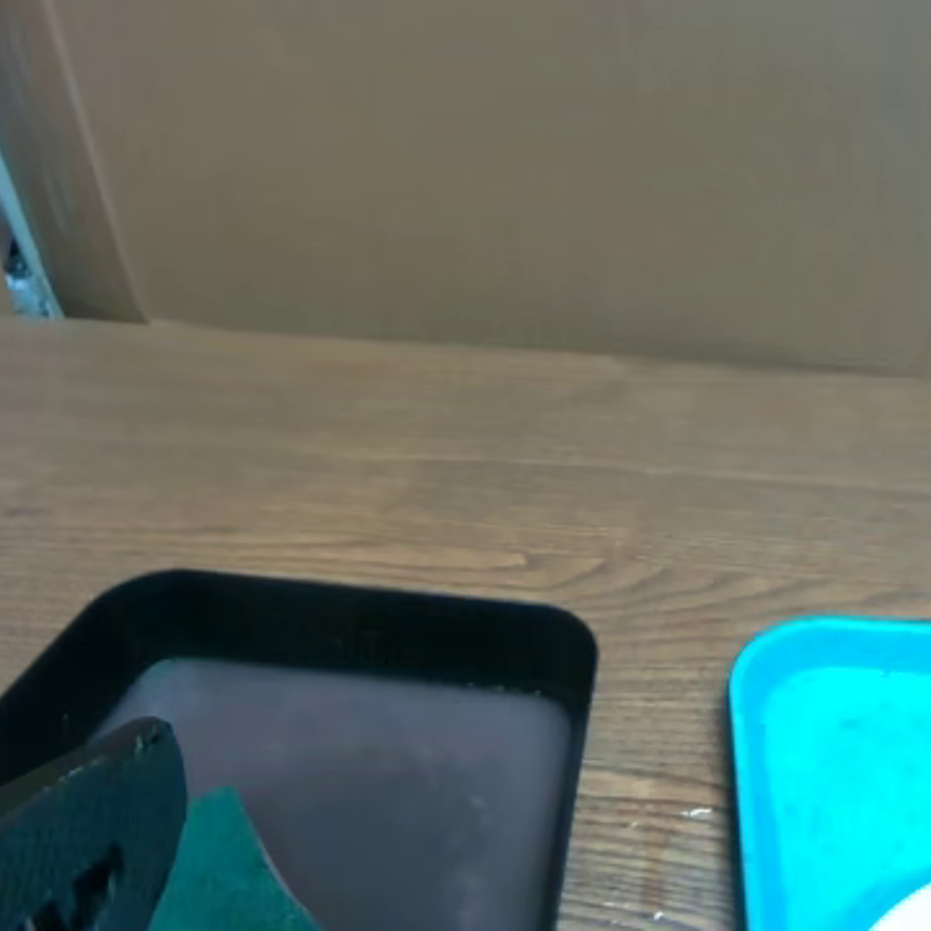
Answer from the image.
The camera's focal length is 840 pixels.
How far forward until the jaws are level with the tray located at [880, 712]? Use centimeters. 17.6 cm forward.
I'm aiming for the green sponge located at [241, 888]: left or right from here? Should be left.
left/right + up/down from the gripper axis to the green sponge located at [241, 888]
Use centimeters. Go 9.4 cm to the left and 12.9 cm down.
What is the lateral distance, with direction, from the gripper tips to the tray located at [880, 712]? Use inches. Roughly 4.3 in to the right.
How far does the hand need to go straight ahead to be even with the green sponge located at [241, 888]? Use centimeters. About 8.1 cm along the axis.
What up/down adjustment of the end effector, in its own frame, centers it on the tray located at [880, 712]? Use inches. The up/down move of the end effector in its own frame that lines it up with the tray located at [880, 712] is 6.0 in down.
